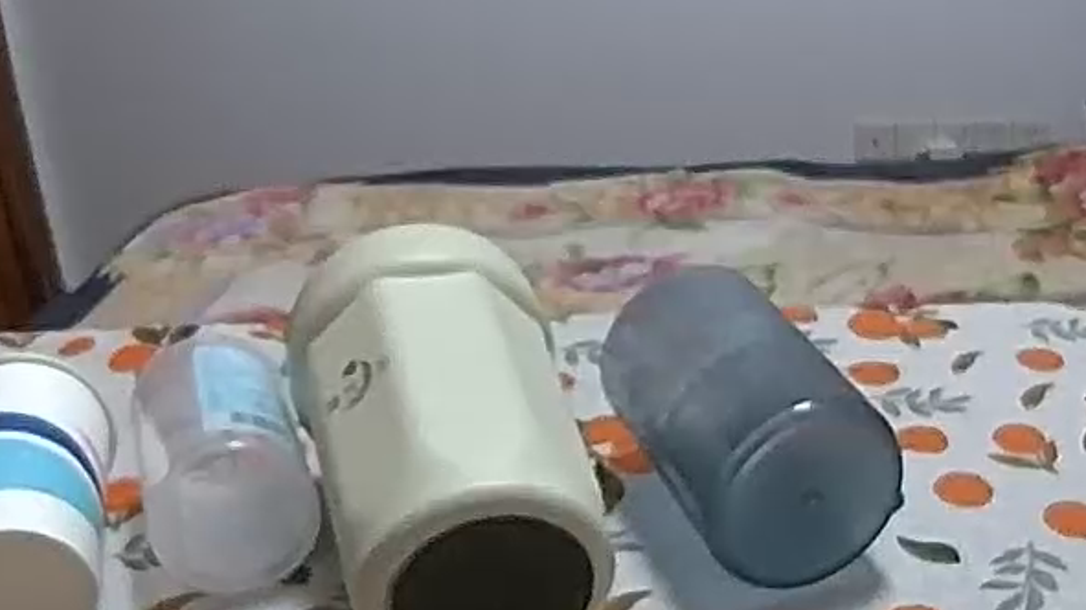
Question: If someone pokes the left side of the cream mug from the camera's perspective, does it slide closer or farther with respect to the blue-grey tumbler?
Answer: Closer

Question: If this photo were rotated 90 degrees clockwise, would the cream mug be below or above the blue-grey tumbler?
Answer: Above

